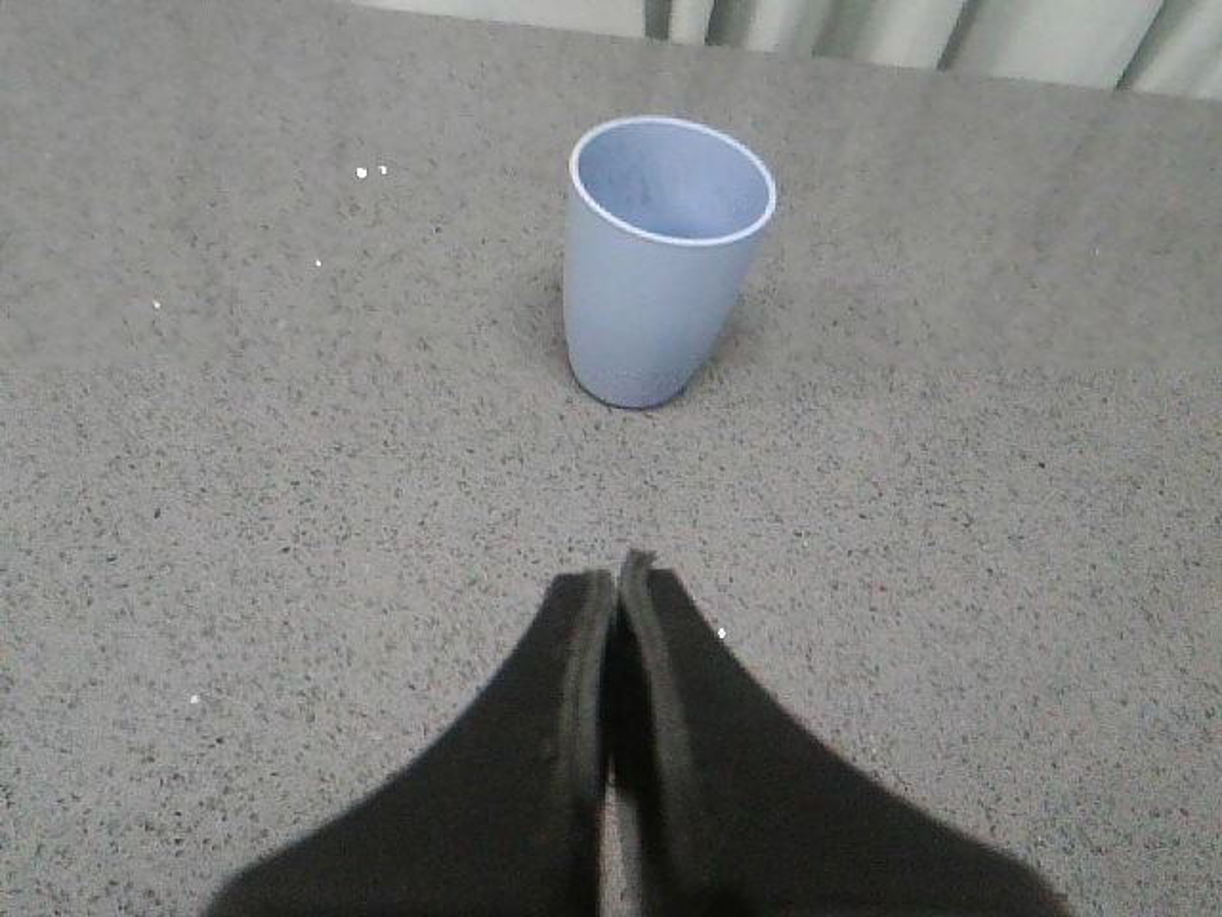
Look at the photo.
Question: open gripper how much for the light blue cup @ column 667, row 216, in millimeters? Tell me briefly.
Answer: I'd put it at 68 mm.

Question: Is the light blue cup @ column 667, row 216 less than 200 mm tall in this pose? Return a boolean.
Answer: true

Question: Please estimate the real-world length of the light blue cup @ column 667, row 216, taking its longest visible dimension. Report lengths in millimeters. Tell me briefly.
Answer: close to 116 mm

